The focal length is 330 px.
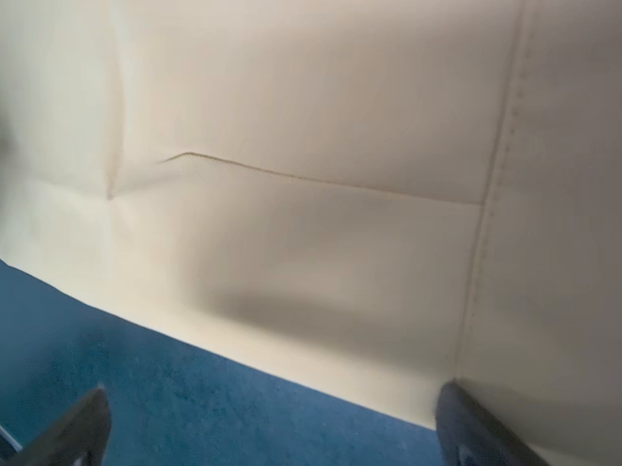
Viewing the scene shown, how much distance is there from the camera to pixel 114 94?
12.2 cm

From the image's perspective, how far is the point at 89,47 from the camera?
0.399 ft

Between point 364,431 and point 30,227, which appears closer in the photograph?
point 364,431

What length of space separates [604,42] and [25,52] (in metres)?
0.214

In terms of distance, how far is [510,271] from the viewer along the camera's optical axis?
9.9cm

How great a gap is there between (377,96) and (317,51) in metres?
0.021

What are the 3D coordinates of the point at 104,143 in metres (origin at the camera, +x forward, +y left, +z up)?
(0.131, 0.089, 0.036)

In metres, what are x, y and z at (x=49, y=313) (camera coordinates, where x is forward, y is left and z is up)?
(0.214, 0.185, -0.054)

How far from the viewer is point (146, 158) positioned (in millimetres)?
124

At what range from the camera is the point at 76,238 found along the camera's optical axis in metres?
0.164

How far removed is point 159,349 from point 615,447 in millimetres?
176

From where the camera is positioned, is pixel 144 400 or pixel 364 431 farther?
pixel 144 400

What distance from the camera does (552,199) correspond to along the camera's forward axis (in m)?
0.092

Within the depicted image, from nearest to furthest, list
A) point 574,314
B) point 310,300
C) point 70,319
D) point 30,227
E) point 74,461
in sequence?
point 74,461
point 574,314
point 310,300
point 30,227
point 70,319

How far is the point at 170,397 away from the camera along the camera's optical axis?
176mm

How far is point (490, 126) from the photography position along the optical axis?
91 mm

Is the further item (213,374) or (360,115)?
(213,374)

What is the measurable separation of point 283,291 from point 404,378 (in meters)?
0.049

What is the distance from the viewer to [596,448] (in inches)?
3.97

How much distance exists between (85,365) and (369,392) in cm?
19.3

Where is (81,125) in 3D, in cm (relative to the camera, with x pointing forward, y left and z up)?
(13.3, 10.2, 4.5)

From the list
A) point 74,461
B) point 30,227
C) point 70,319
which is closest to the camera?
point 74,461
